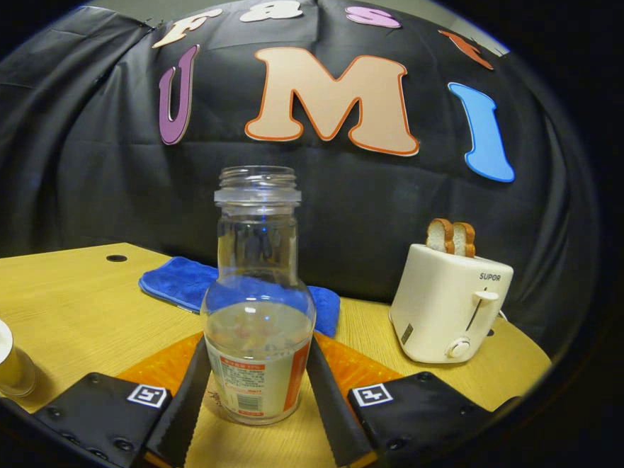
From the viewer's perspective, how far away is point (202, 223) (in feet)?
1.635

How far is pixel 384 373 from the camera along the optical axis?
86 mm

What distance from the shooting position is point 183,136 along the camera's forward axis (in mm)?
471

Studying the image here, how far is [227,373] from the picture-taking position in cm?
8.3

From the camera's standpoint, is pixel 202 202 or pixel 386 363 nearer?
pixel 386 363

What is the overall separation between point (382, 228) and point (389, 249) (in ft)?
0.164

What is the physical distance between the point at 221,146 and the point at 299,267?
36.1 cm

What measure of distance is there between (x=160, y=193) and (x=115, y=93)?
0.609 metres

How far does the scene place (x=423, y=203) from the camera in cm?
41.6

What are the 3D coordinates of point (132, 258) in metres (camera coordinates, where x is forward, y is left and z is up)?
(0.460, 0.468, -0.076)

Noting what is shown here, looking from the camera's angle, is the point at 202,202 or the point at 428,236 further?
the point at 202,202

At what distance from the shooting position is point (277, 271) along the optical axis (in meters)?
0.093

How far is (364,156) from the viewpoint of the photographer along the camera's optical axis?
421 mm

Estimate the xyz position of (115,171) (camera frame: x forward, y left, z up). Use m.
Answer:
(0.521, 0.640, 0.250)

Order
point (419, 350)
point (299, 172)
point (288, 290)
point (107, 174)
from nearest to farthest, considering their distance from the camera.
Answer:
point (288, 290) < point (419, 350) < point (299, 172) < point (107, 174)

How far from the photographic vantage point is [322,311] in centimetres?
30.6

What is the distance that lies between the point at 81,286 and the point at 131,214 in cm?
38.2

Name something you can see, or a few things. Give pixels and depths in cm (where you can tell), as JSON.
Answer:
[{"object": "blue cloth", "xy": [190, 280], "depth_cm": 35.6}, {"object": "toaster", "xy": [449, 304], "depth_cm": 21.7}, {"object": "water bottle", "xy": [257, 308]}]
